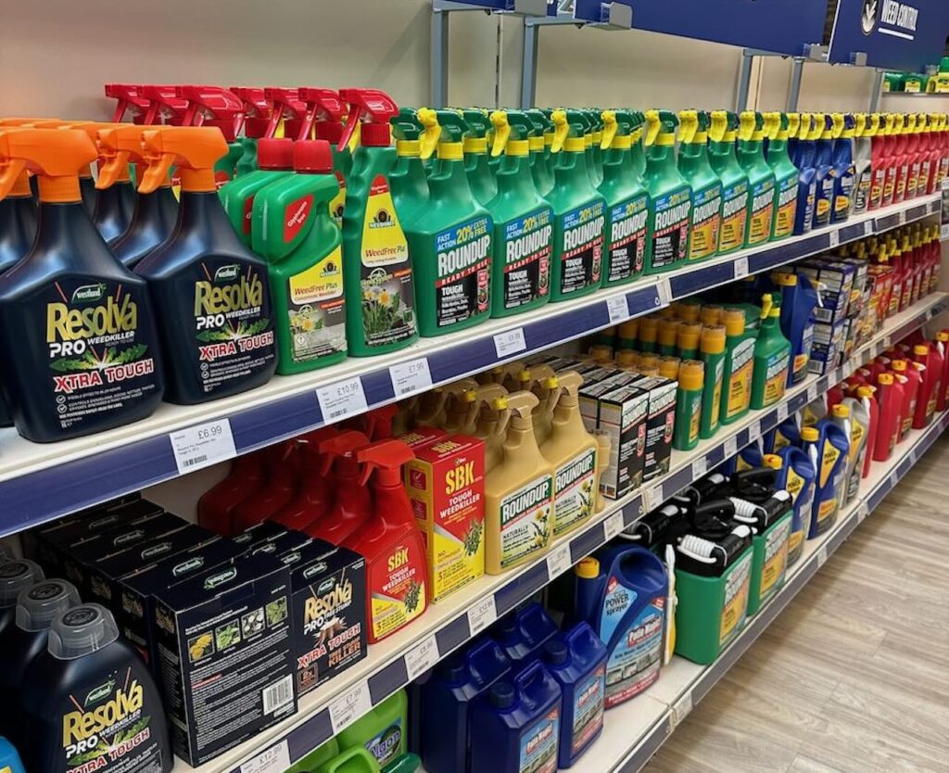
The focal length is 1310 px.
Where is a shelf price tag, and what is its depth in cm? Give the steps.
Pixel: (202, 446)
Opposite edges: (174, 455), (233, 435)
Size in pixels = sqrt((233 - 174)^2 + (455 - 435)^2) = 62 px
Physical size ≈ 6.0 cm
Depth = focal length * physical size / size in pixels = 1310 * 6.0 / 62 = 126.8 cm
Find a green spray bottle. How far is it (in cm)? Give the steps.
Pixel: (374, 234)
Opposite edges: (365, 88), (381, 352)
Size in pixels = sqrt((381 - 365)^2 + (352 - 88)^2) = 264 px
Physical size ≈ 29.6 cm
Depth = focal length * physical size / size in pixels = 1310 * 29.6 / 264 = 146.9 cm
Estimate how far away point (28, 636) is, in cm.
128.2
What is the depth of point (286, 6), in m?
1.78
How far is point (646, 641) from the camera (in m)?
2.21
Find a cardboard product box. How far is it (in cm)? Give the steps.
Pixel: (225, 655)
Opposite edges: (204, 762), (244, 556)
Size in pixels = sqrt((244 - 204)^2 + (762 - 556)^2) = 210 px
Physical size ≈ 21.9 cm
Depth = focal length * physical size / size in pixels = 1310 * 21.9 / 210 = 136.6 cm
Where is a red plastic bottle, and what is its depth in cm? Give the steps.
Pixel: (390, 543)
Opposite edges: (385, 440), (394, 632)
Size in pixels = sqrt((394 - 385)^2 + (632 - 440)^2) = 192 px
Physical size ≈ 23.4 cm
Depth = focal length * physical size / size in pixels = 1310 * 23.4 / 192 = 159.7 cm
